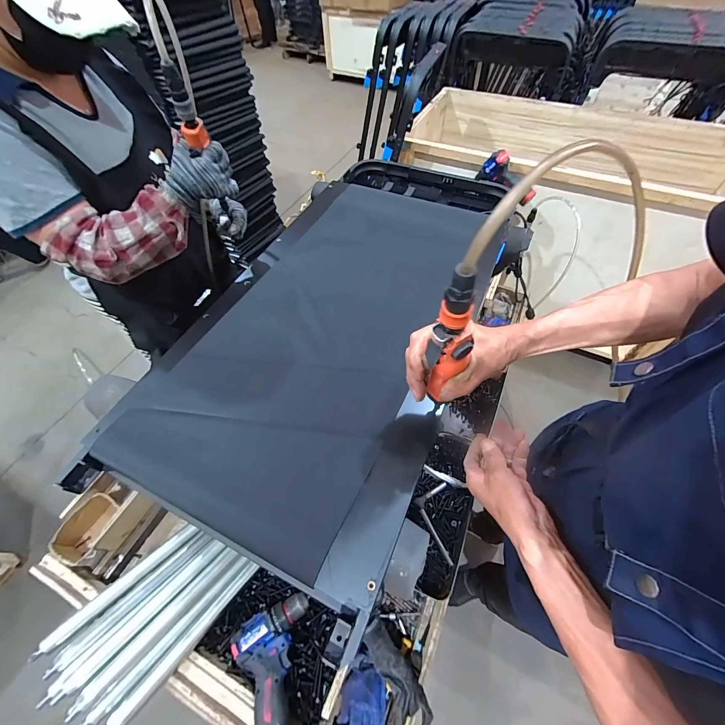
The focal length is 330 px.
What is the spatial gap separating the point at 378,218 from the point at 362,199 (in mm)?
84

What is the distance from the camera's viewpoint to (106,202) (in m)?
0.581

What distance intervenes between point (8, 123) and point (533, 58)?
71.28 inches

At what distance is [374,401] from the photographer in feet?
1.816

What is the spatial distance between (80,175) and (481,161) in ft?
3.732

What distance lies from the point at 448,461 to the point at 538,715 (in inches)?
33.13

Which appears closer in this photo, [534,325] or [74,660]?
[534,325]

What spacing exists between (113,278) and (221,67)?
1.161m

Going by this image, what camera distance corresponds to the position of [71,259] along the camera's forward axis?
56.4 centimetres

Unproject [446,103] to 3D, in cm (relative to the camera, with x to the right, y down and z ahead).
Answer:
(40.5, -124.7, 152.9)

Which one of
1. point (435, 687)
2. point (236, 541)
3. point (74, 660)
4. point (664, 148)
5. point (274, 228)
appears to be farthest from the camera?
point (274, 228)

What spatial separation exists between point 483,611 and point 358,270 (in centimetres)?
111.3

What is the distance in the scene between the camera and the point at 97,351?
5.685 ft

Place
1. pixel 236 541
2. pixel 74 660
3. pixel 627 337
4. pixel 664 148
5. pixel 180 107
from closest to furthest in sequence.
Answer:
pixel 627 337, pixel 236 541, pixel 180 107, pixel 74 660, pixel 664 148

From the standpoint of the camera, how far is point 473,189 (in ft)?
2.975

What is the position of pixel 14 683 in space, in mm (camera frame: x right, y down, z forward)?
(-1089, 1004, 1056)

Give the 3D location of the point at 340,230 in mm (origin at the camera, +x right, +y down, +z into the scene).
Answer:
(-50, -300, 731)

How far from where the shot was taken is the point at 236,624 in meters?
0.629

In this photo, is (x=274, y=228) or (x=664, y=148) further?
(x=274, y=228)

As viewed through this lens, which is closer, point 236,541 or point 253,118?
point 236,541

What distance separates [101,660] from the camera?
557 mm

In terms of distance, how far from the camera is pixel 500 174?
42.69 inches

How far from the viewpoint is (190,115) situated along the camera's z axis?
499mm
